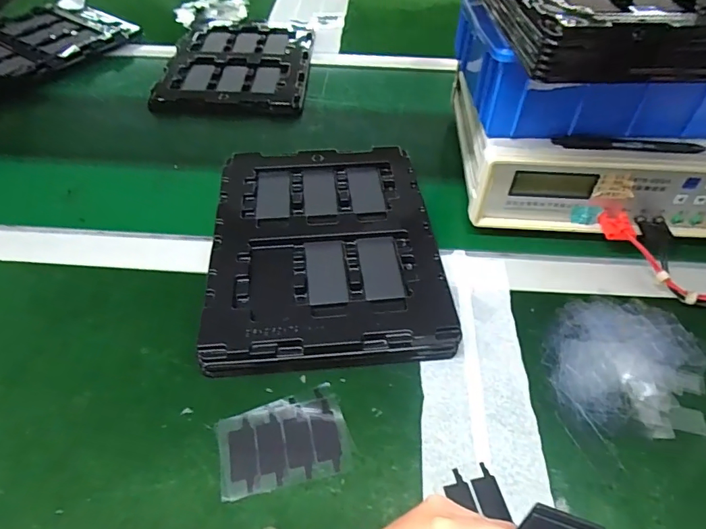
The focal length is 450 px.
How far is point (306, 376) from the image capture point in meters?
0.39

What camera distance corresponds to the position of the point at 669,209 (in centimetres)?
46.3

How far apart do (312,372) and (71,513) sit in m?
0.19

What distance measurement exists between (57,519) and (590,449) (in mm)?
389

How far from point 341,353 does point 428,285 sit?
0.338 feet

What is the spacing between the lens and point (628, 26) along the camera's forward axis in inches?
12.50

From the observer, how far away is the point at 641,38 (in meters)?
0.32

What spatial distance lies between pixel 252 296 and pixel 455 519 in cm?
24.6

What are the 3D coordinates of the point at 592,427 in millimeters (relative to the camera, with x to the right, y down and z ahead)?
(191, 130, 361)

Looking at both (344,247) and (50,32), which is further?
(50,32)

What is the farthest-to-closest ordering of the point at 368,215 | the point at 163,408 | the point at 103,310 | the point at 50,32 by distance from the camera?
the point at 50,32
the point at 368,215
the point at 103,310
the point at 163,408

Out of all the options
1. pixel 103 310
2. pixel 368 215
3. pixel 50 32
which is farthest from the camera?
pixel 50 32

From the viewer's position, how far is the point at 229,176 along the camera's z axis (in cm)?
52.0

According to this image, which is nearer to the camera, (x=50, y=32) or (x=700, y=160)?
(x=700, y=160)

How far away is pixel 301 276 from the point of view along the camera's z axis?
0.43m

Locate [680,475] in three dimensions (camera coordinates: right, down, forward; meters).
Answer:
(0.244, 0.157, 0.339)

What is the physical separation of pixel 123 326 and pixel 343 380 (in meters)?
0.20

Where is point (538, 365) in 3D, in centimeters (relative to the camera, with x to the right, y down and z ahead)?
(16.1, 8.7, 39.4)

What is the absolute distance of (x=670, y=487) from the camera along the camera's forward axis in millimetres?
333

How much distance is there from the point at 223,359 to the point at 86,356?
4.68 inches

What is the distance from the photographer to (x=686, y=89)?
0.41 m

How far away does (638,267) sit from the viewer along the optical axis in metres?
0.46

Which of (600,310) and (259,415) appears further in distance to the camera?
(600,310)
